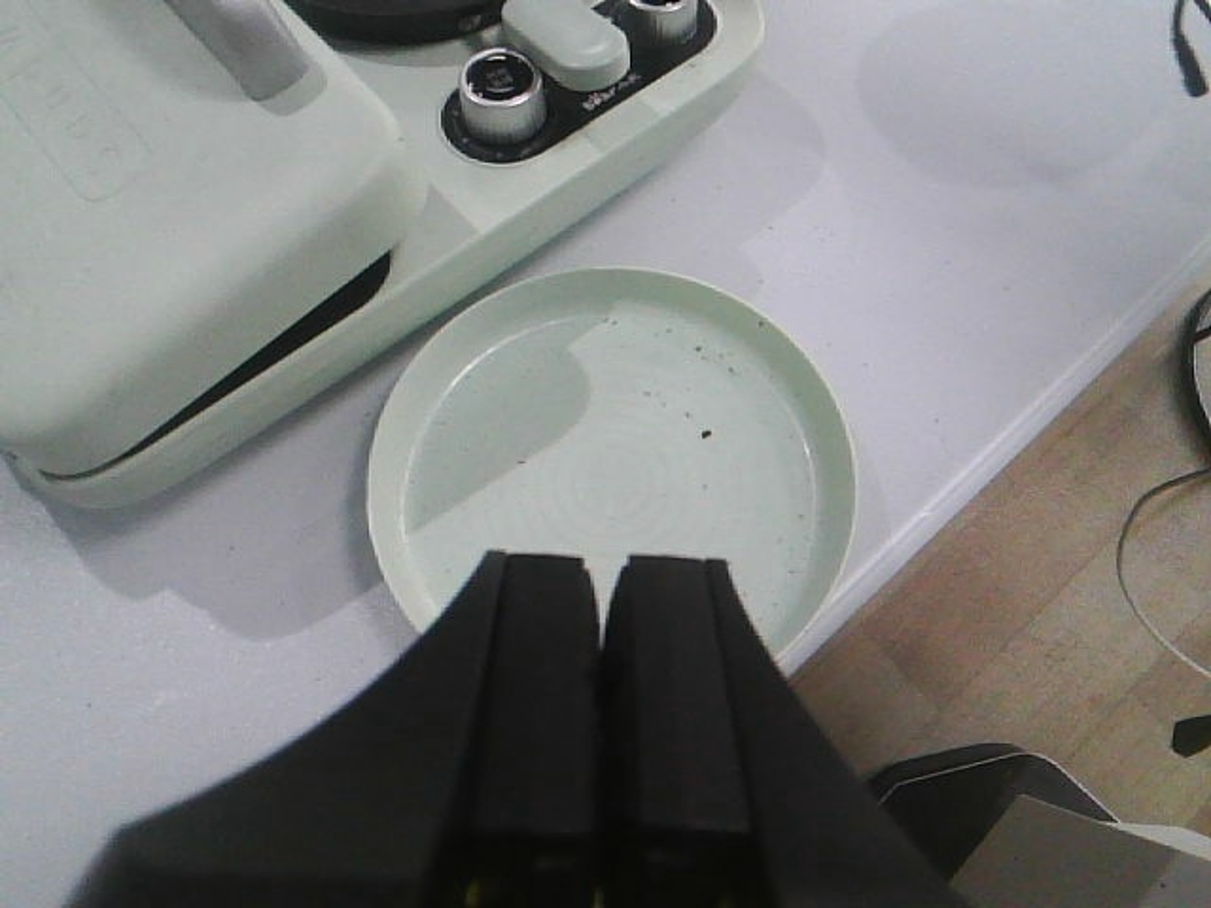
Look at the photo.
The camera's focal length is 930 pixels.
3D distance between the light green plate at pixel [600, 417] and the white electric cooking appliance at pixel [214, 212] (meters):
0.16
